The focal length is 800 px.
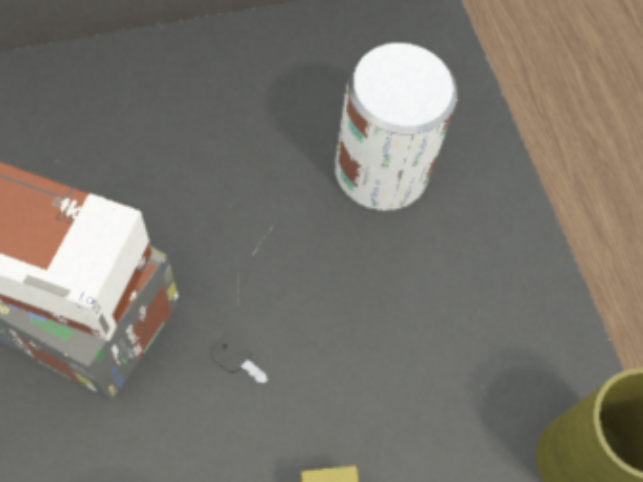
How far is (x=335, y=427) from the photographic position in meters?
0.546

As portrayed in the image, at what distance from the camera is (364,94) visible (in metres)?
0.539

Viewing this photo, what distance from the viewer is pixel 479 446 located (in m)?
0.547

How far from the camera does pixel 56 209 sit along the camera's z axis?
45.9 cm

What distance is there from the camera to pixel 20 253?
445 millimetres

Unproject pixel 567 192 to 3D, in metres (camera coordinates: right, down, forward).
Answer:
(0.534, -0.104, 1.745)

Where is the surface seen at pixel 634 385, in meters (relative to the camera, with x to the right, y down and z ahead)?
(0.194, 0.090, 0.486)

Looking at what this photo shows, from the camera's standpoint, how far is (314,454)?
53.7 centimetres

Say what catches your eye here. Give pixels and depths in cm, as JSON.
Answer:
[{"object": "box", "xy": [43, 247], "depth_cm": 44.8}]

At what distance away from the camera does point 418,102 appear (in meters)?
0.539

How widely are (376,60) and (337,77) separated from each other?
0.433 feet

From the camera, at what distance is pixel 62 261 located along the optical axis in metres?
0.445
